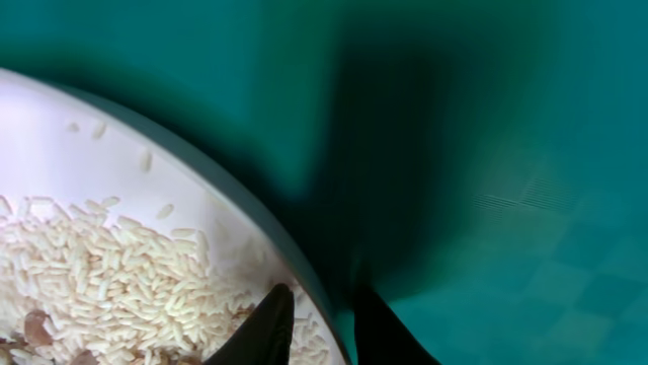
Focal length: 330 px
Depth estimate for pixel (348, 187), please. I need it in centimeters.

Approx. 8.5 cm

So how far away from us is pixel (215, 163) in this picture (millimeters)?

Approx. 84 mm

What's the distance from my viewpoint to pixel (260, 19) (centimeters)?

Approx. 7.2 cm

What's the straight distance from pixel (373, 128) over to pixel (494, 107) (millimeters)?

Approx. 27 mm

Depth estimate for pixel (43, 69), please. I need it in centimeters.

Approx. 8.2 cm

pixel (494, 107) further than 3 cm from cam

Yep

